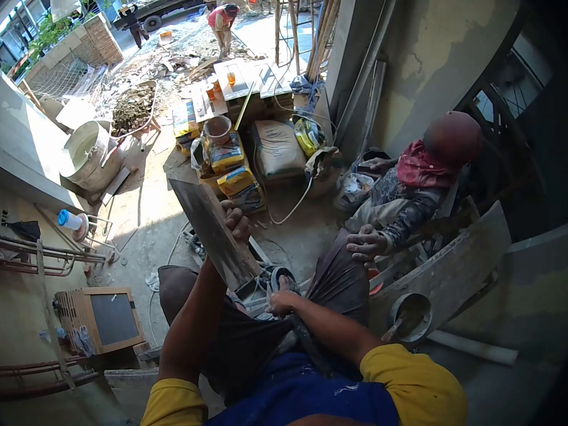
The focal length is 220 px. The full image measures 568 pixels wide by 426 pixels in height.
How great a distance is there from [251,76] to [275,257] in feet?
5.55

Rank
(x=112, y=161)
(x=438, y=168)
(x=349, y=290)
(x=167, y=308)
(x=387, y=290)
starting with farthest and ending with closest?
(x=112, y=161) > (x=438, y=168) > (x=387, y=290) > (x=349, y=290) > (x=167, y=308)

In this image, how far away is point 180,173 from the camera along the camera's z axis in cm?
213.1

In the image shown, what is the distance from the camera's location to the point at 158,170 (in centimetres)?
215.8

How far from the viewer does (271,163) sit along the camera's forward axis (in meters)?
1.73

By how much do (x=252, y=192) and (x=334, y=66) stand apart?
4.364 feet

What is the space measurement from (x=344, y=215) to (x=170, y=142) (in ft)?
6.92

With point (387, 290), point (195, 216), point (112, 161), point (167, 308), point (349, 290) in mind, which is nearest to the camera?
point (195, 216)

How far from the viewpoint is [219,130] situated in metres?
1.74

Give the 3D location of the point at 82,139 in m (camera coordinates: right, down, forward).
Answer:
(-2.636, -0.998, 1.823)

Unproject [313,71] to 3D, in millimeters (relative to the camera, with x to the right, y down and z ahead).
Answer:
(370, -1581, 2061)

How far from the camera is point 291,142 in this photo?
1.84 metres

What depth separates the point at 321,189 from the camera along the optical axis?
1.80 m

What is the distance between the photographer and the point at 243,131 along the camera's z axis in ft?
6.45

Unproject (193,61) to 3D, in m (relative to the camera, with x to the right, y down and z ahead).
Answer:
(-1.314, -2.331, 2.536)

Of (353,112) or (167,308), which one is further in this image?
(353,112)

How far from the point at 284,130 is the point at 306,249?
3.546 ft

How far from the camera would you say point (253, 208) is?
75.70 inches

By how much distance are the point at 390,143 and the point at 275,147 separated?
0.99 metres

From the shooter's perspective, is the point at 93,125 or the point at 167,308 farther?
the point at 93,125

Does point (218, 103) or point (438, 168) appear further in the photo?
point (218, 103)

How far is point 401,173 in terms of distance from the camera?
2.987ft

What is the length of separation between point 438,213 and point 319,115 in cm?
178.8
